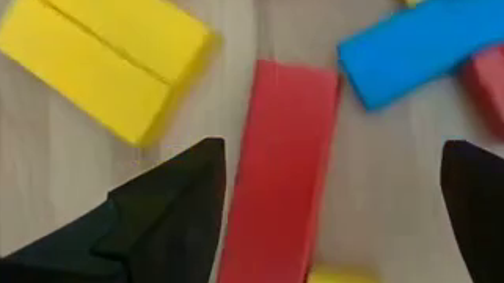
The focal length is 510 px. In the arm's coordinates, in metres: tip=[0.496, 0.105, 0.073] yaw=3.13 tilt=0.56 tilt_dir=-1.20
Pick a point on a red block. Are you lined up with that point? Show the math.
Red block: pixel (278, 194)
Going straight down, the gripper lands at: (369, 154)
Error right in the picture ≈ -0.029 m
Error up in the picture ≈ -0.014 m
Picture right, in the arm's axes = (cos(yaw), sin(yaw)) = (cos(3.13), sin(3.13)) = (-1.000, 0.012)
Picture up, in the arm's axes = (-sin(yaw), cos(yaw)) = (-0.012, -1.000)
Move = error right × picture right + error up × picture up = -0.029 × (-1.000, 0.012) + (-0.014) × (-0.012, -1.000) = (0.029, 0.014) m
Goal = tip + move = (0.496, 0.105) + (0.029, 0.014) = (0.525, 0.119) m
Distance to move = √(0.029² + 0.014²) = 0.032 m
Lined up (within 0.02 m)? 0.032 ≥ 0.02, so no
